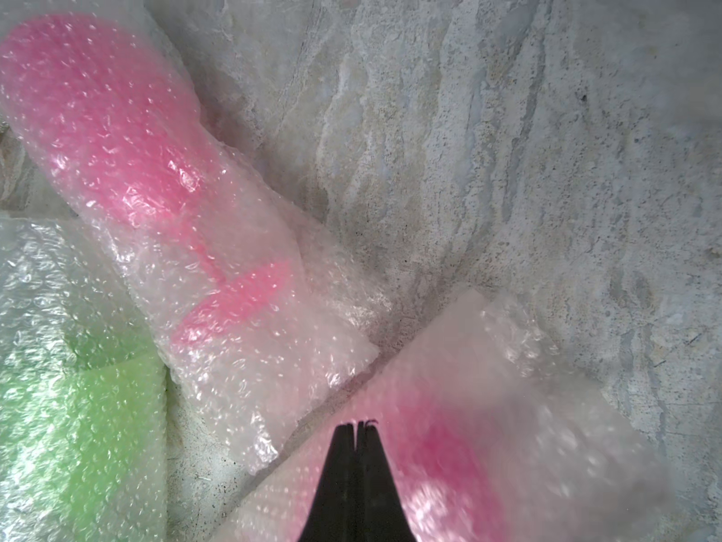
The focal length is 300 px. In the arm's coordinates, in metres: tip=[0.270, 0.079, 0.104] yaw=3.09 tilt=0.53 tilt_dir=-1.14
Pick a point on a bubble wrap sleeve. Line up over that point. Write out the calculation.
Bubble wrap sleeve: at (63, 417)
Spot straight below the gripper: (392, 357)
Error right in the image: about -0.181 m
Error up in the image: about -0.030 m
Image right, in the arm's axes = (cos(yaw), sin(yaw)) = (cos(3.09), sin(3.09)) = (-0.999, 0.052)
Image up, in the arm's axes = (-sin(yaw), cos(yaw)) = (-0.052, -0.999)
Move = error right * image right + error up * image up = -0.181 * (-0.999, 0.052) + (-0.030) * (-0.052, -0.999) = (0.182, 0.021) m
Target = tip + move = (0.270, 0.079) + (0.182, 0.021) = (0.452, 0.100) m
Length of the move = sqrt(0.182^2 + 0.021^2) = 0.183 m
Lined up before moving (within 0.02 m)? 0.183 >= 0.02, so no
